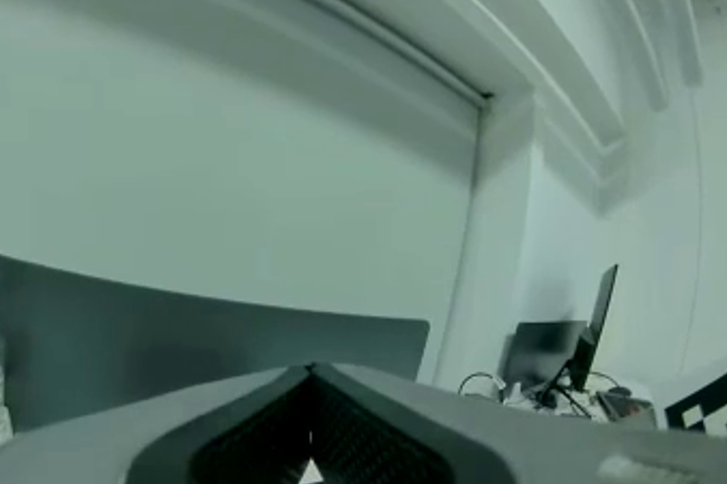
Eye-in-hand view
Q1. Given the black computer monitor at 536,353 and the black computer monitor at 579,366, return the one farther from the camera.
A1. black computer monitor at 536,353

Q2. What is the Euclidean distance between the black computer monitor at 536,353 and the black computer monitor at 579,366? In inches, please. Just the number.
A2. 6.6

